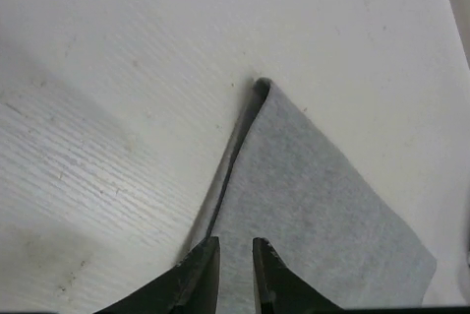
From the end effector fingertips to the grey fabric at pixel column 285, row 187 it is 136 millimetres.
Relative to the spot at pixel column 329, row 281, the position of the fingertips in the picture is higher.
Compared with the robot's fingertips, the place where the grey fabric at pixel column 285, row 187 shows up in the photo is higher.
